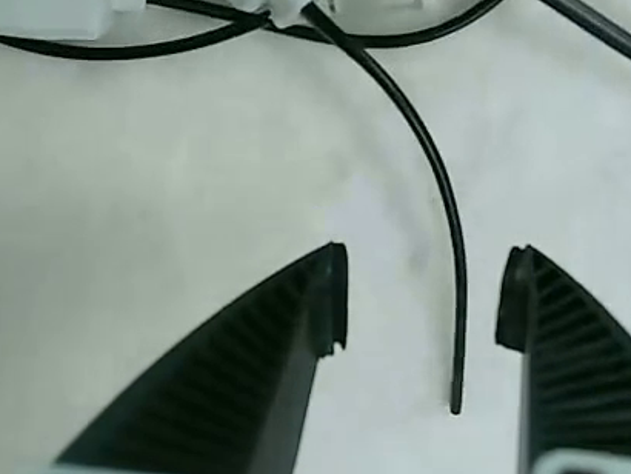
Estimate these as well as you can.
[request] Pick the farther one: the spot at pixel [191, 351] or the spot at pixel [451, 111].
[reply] spot at pixel [451, 111]
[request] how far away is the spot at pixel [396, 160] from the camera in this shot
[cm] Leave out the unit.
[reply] 18.7
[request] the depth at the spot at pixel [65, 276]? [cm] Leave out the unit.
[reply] 20.3
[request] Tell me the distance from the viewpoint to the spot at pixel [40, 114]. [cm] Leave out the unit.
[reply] 19.0
